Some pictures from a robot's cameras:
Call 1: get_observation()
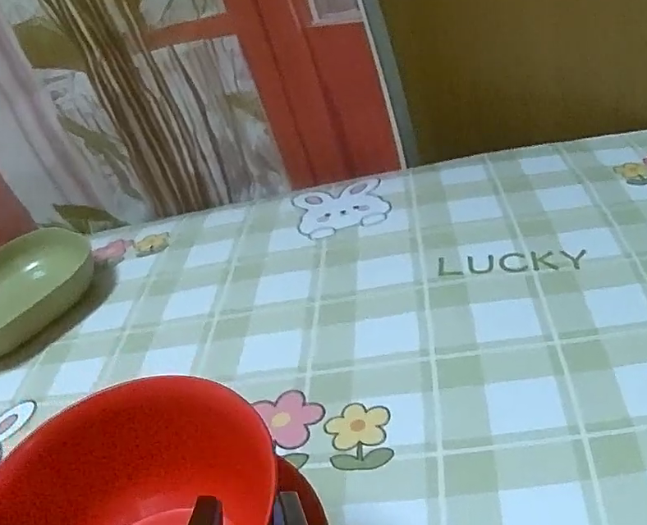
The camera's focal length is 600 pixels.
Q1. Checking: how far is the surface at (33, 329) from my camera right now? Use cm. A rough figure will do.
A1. 41 cm

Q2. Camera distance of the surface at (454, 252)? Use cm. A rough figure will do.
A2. 39 cm

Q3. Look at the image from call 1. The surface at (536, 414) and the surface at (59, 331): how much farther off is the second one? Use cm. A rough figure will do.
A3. 16 cm

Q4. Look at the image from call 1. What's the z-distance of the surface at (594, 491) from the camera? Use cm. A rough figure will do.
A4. 22 cm

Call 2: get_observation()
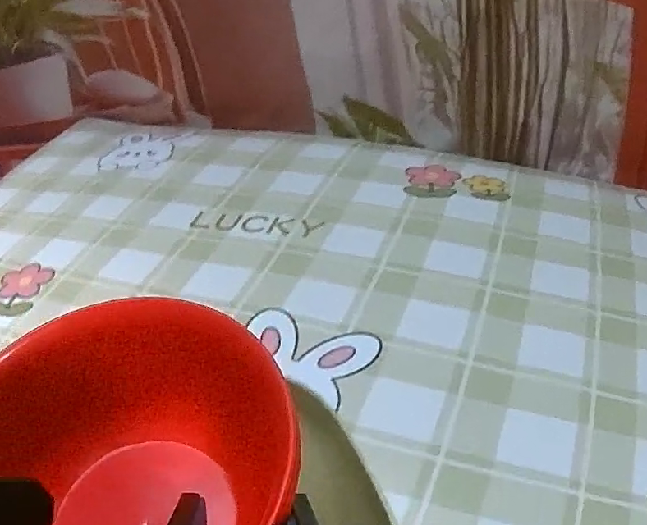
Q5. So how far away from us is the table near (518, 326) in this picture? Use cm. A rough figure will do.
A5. 33 cm

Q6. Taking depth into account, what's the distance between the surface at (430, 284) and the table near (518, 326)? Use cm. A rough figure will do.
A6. 6 cm

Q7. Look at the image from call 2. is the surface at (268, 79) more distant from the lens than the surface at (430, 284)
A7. yes

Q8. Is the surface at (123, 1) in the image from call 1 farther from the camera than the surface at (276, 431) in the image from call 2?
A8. yes

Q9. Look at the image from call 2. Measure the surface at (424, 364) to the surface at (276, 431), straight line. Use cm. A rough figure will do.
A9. 17 cm

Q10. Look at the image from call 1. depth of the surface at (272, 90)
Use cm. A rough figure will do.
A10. 52 cm

